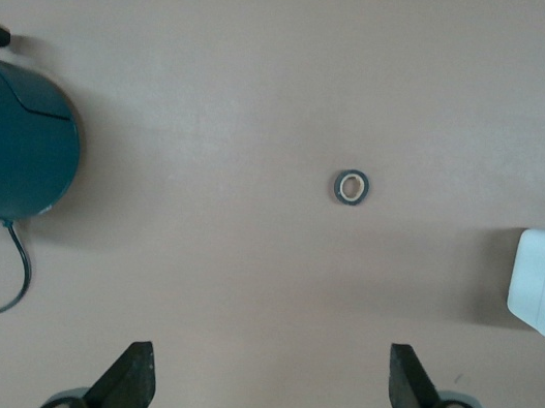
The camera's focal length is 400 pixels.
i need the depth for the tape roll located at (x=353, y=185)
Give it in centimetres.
61.7

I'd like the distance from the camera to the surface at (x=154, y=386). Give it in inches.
6.7

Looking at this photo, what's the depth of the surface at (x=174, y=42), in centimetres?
61.4

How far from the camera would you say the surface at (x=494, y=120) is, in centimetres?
60.0

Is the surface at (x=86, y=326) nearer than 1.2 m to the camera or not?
yes

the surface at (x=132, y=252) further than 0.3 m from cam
yes

